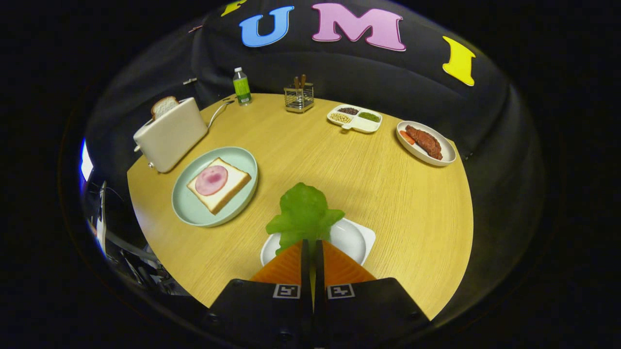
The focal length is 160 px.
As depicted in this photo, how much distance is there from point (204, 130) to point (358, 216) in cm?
52.0

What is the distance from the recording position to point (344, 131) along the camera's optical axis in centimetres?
41.7

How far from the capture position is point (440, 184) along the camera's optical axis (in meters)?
0.288

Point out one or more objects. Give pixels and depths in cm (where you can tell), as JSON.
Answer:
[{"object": "leafy greens", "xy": [304, 212]}, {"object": "wire utensil holder", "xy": [299, 97]}, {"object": "cream toaster", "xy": [172, 134]}, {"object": "pale green plate", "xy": [194, 214], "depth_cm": 23.1}, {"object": "green-labelled bottle", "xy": [241, 86], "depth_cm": 48.3}, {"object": "white tray", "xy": [351, 237], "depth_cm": 22.0}]

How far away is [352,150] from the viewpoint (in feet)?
1.187

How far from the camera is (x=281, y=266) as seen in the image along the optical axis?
9.8 cm

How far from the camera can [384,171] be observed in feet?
1.035

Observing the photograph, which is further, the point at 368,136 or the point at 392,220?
the point at 368,136

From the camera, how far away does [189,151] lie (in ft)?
1.214

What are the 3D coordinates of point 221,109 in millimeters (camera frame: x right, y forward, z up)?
(-419, 558, 367)

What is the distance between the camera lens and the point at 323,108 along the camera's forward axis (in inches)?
20.28

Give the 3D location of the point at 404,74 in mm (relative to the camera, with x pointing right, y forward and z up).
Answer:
(323, 372, 439)

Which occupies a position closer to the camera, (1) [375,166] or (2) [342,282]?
(2) [342,282]

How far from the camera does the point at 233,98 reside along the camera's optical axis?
675 millimetres

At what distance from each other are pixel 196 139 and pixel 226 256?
1.331 ft

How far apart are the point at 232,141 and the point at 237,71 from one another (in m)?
0.387

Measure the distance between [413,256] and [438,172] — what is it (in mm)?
257

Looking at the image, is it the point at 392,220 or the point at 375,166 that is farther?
the point at 375,166
